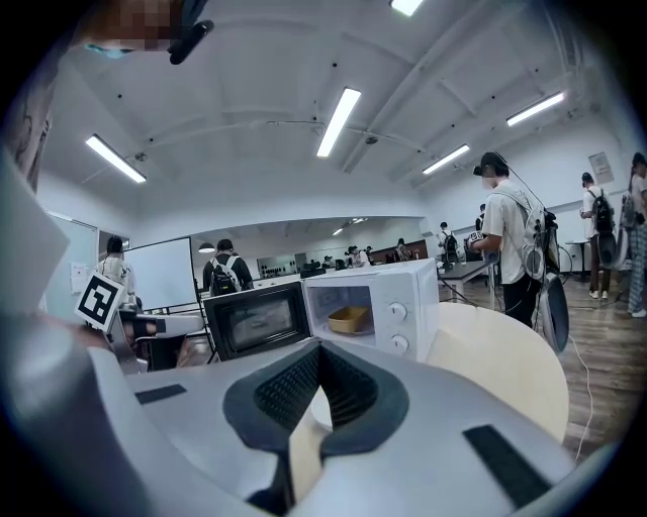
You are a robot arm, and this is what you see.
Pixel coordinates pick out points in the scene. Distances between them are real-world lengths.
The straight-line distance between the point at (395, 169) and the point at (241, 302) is 4.71 meters.
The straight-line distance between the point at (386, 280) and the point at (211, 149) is 3.75 meters.
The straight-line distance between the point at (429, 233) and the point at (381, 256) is 1.75 meters.
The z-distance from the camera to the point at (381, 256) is 4.76 meters.
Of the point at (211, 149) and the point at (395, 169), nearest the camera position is the point at (211, 149).
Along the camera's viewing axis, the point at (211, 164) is 2.52 meters out.
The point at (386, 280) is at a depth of 0.30 meters.
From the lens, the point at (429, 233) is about 4.30 meters away.
